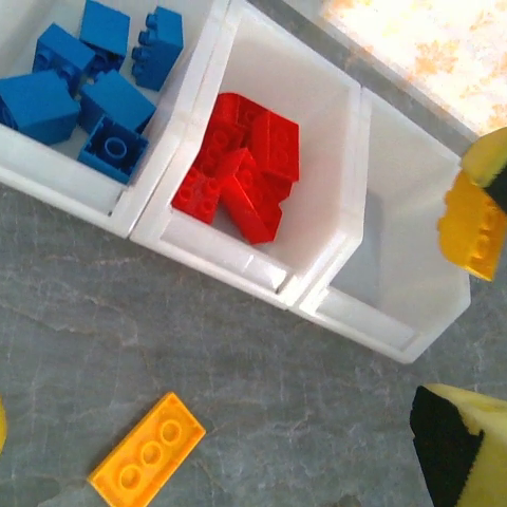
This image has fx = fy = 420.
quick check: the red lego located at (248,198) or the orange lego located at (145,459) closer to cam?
orange lego
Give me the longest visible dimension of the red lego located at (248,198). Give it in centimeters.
6.7
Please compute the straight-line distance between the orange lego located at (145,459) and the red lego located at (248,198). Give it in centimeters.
17.5
